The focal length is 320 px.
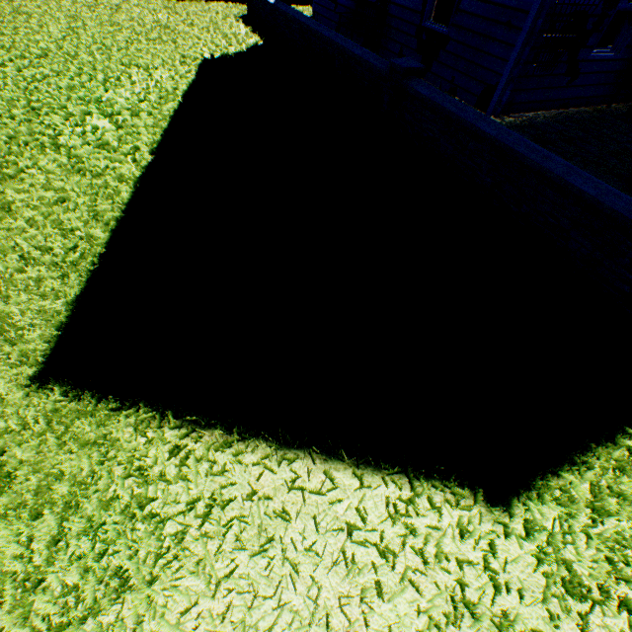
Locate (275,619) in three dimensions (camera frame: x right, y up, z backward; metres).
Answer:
(-0.23, -1.68, -1.75)

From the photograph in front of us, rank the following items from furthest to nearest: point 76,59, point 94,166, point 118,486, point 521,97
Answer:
point 76,59
point 521,97
point 94,166
point 118,486

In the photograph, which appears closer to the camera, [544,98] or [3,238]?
[3,238]

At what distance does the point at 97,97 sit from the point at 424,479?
8.29 metres

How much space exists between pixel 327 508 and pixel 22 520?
1.87 metres

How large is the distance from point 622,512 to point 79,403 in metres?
3.89

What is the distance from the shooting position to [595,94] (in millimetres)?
7605

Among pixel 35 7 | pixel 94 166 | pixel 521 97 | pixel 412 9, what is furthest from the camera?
pixel 35 7

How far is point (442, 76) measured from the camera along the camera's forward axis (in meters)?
7.71

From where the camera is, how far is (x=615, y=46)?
7012mm

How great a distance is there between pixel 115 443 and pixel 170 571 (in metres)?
0.90

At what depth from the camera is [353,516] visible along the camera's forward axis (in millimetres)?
2090

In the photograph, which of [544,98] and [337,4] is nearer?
[544,98]

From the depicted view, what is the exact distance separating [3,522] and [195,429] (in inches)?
45.2

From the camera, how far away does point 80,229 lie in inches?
144

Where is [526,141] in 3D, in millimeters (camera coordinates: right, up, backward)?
(2652, 2192, -3975)

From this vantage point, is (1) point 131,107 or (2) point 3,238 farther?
(1) point 131,107

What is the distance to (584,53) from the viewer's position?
663cm

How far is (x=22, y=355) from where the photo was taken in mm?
2574

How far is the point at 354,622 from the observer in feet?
5.74

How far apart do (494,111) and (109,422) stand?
8.70m

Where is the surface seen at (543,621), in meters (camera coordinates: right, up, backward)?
(1.32, -1.77, -1.83)

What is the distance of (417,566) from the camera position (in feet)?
6.40
